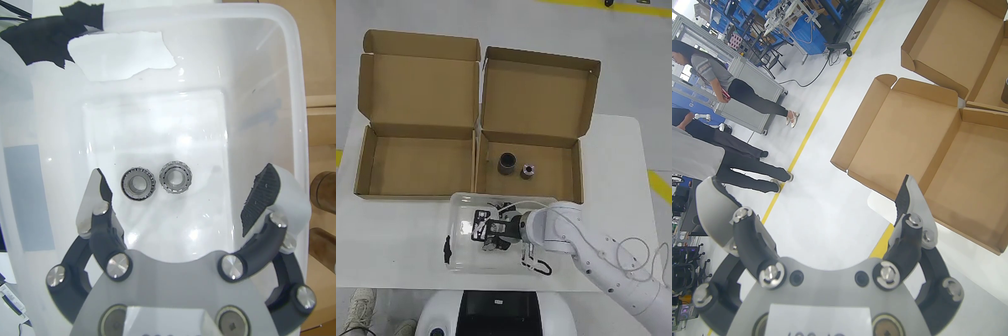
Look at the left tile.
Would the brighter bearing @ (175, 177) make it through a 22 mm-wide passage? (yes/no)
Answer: No
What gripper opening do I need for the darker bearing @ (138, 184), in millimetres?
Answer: 37 mm
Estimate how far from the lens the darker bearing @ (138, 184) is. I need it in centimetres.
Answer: 17.7 cm
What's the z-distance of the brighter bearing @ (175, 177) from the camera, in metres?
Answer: 0.177 m
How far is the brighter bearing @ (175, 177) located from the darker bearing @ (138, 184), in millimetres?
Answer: 45 mm
